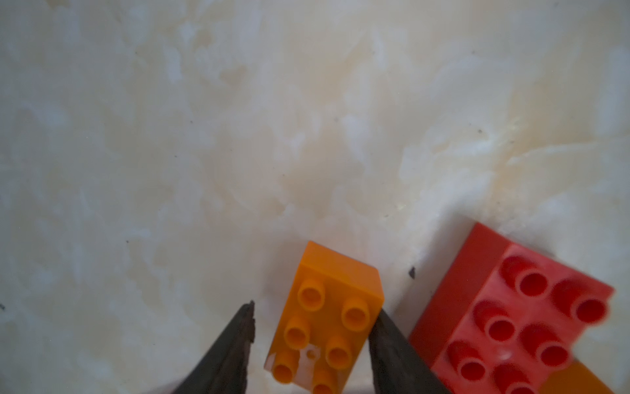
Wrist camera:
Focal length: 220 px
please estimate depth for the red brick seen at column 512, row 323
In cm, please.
6.7 cm.
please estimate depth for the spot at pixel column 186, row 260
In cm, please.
10.9 cm.
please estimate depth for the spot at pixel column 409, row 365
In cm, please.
6.3 cm.
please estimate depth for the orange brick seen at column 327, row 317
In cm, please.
7.9 cm.
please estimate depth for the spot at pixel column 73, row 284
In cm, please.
12.4 cm.
